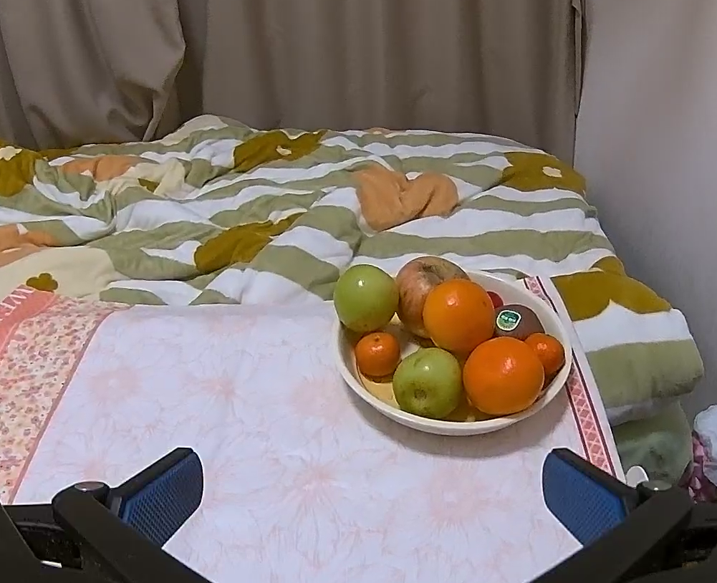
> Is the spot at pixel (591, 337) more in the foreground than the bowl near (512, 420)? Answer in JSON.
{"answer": false}
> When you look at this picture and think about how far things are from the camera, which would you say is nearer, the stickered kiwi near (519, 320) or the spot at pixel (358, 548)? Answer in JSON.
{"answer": "spot at pixel (358, 548)"}
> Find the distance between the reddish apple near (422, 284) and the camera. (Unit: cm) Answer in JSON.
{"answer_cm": 44.4}
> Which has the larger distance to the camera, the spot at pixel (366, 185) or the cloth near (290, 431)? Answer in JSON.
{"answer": "spot at pixel (366, 185)"}
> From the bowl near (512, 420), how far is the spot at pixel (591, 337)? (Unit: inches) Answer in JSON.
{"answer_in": 12.5}
